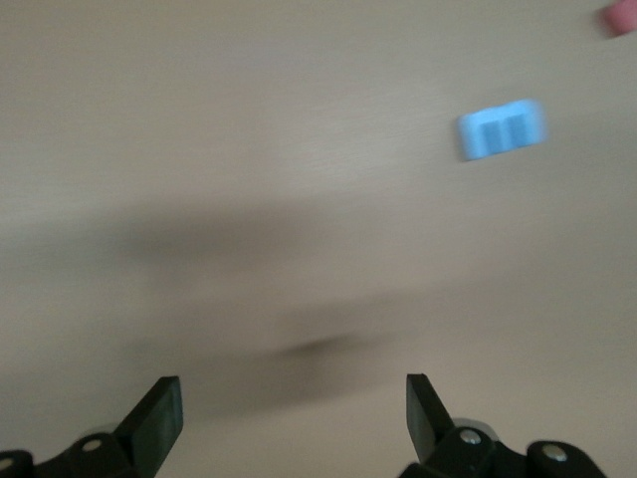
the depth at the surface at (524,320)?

around 220 mm

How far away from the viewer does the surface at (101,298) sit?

around 204 mm

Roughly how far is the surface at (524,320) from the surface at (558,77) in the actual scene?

around 134 mm

